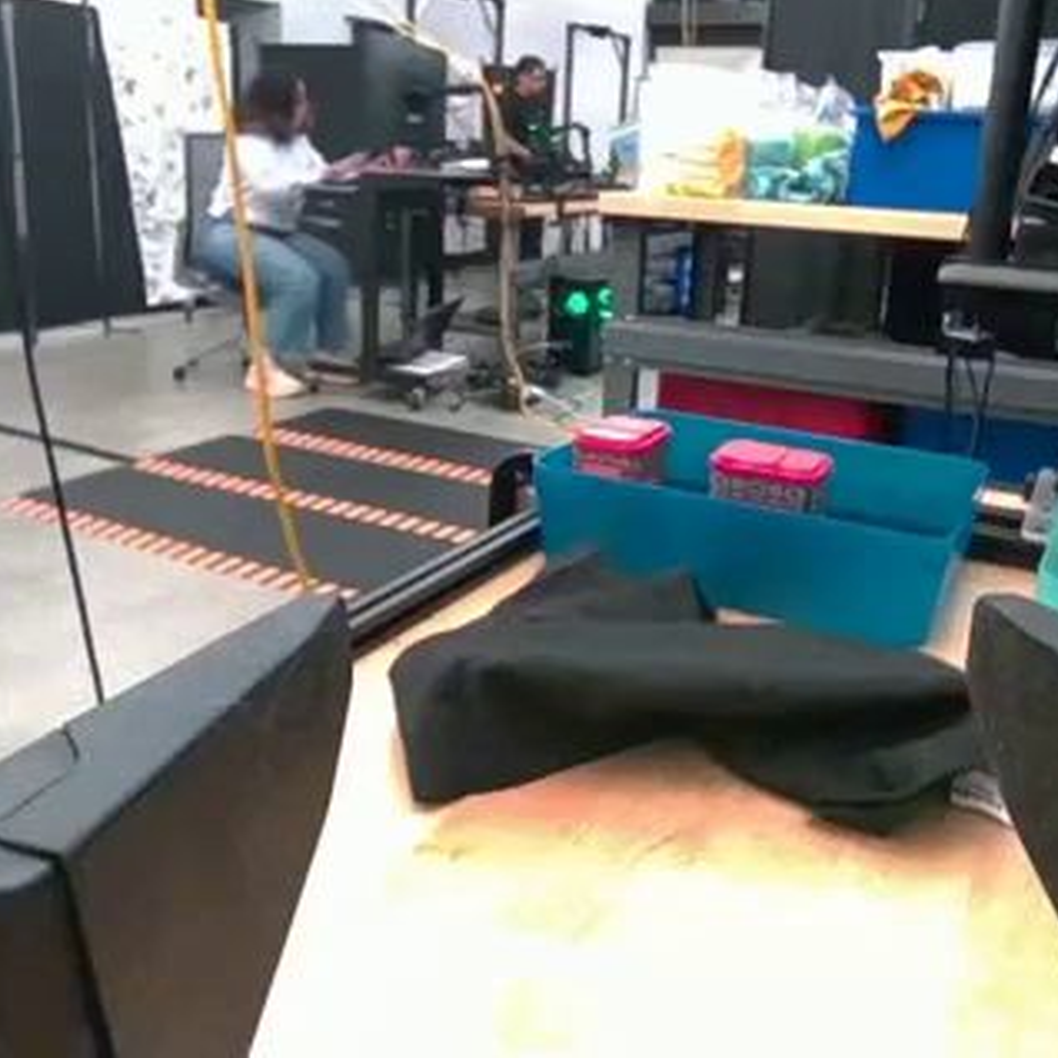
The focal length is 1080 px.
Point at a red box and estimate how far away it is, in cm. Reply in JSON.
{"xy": [763, 474], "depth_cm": 62.8}
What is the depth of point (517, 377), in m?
4.565
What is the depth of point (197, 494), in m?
3.394
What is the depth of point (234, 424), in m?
4.177
